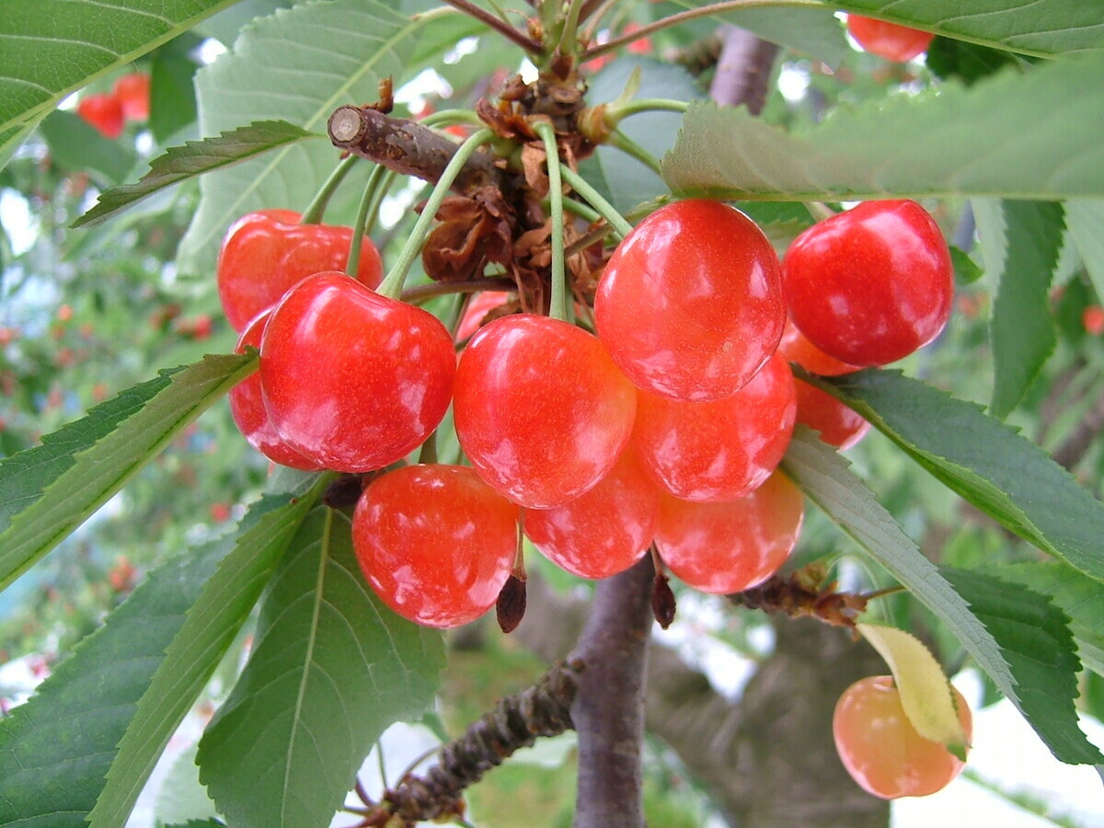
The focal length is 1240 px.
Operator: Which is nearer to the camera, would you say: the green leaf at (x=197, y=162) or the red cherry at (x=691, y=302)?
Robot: the red cherry
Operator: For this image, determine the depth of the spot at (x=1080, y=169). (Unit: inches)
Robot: 4.1 inches
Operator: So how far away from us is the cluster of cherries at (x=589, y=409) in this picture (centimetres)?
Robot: 14.3 centimetres
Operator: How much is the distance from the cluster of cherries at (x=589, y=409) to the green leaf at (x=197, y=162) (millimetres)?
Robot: 66 millimetres
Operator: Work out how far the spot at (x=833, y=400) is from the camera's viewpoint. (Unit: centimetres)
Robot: 18.0 centimetres
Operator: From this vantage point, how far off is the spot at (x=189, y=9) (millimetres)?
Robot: 162 millimetres
